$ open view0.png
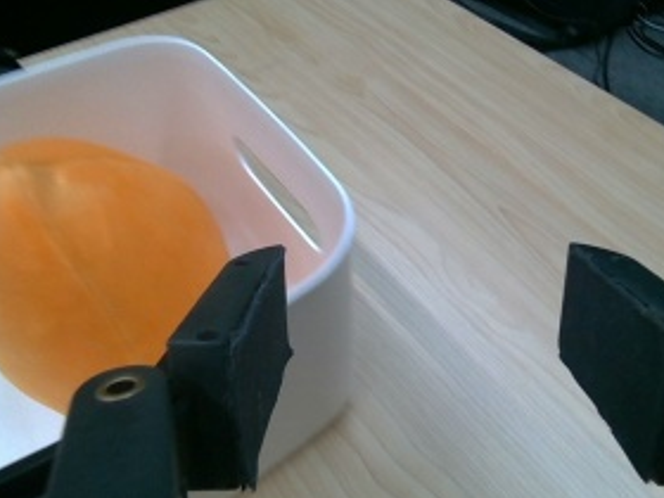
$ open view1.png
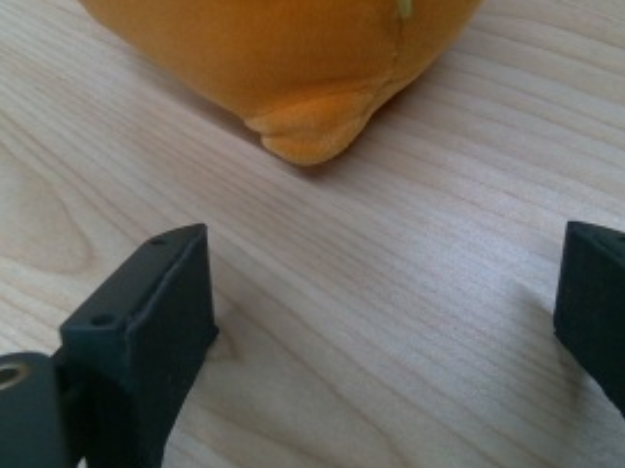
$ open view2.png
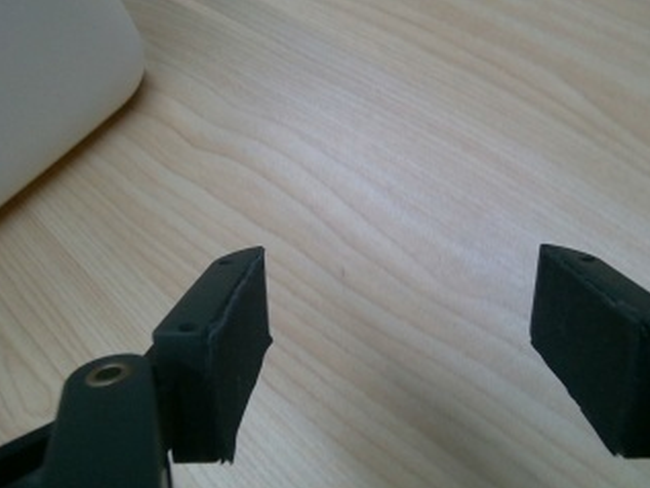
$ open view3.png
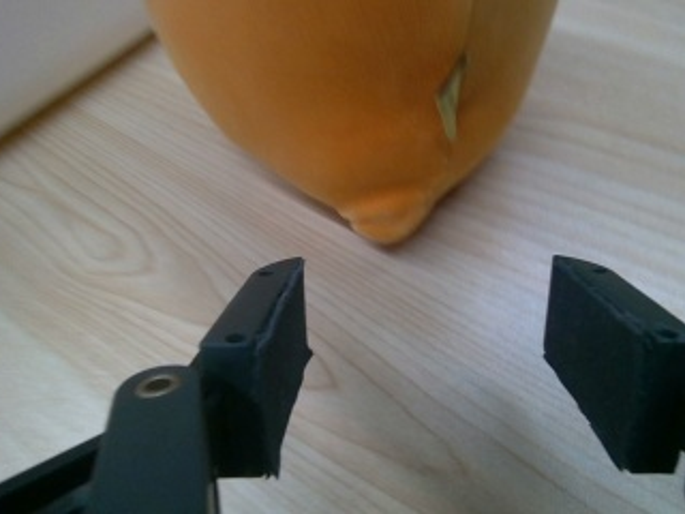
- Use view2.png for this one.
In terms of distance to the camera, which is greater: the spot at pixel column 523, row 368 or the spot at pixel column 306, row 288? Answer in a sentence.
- The spot at pixel column 306, row 288 is farther.
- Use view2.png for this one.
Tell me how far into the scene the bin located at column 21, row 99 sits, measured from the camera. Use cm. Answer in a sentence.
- Its depth is about 18.2 centimetres.
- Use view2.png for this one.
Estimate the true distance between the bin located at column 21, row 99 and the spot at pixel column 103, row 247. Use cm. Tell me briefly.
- roughly 6.4 centimetres
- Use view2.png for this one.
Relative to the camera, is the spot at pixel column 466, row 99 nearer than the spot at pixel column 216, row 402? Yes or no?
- No
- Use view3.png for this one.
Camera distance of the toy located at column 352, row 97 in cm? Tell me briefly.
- Around 10.9 centimetres.
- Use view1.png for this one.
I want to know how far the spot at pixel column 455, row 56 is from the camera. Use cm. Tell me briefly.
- Roughly 14.6 centimetres from the viewpoint.
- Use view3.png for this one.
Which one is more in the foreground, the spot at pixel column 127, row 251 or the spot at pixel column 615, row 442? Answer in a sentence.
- The spot at pixel column 615, row 442 is closest.
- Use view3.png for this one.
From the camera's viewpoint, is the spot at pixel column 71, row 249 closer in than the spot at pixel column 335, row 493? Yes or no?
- No
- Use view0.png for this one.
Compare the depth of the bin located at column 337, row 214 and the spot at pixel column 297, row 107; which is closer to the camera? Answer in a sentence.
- I'd say the bin located at column 337, row 214.
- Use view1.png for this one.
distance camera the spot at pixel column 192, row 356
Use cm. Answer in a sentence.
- It's about 8.2 centimetres away.
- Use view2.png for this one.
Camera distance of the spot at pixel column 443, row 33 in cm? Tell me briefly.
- Estimated at 22.0 centimetres.
